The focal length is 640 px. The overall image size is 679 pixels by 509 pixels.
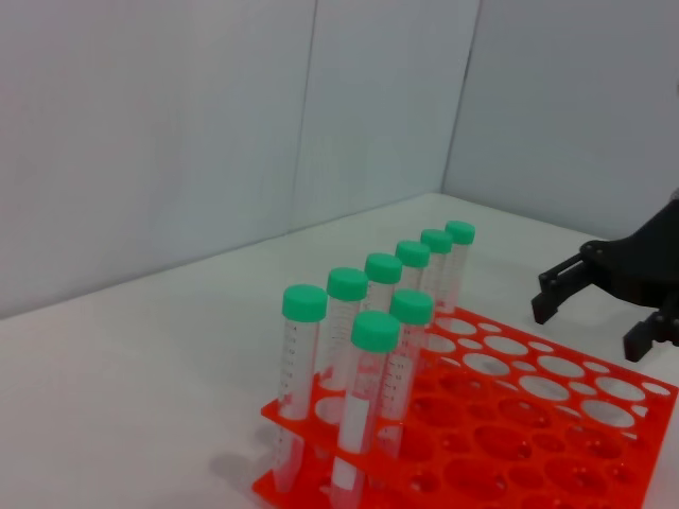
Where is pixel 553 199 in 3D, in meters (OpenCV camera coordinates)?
(0.318, -0.083, 0.936)

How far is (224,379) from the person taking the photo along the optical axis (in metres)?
0.445

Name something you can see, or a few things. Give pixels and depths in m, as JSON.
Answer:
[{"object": "tube", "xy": [363, 401], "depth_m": 0.294}]

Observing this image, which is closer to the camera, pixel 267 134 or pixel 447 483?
pixel 447 483

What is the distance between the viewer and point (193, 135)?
1.880 feet

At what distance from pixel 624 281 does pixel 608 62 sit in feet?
1.565

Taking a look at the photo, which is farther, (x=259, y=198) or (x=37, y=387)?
(x=259, y=198)

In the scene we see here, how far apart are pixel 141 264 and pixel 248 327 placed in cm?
12.8

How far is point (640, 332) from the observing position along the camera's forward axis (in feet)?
1.499

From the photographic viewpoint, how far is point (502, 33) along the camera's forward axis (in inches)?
36.14

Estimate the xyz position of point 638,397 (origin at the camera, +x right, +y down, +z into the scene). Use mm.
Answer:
(224, 103, 478)

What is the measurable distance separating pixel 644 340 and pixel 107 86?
43.1 centimetres

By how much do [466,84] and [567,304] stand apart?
433mm

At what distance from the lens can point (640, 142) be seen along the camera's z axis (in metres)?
0.856

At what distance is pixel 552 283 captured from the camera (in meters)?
0.540

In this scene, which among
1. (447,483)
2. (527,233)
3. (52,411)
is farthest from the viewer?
(527,233)

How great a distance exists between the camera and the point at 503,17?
91.2 centimetres

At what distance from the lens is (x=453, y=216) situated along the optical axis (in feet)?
2.967
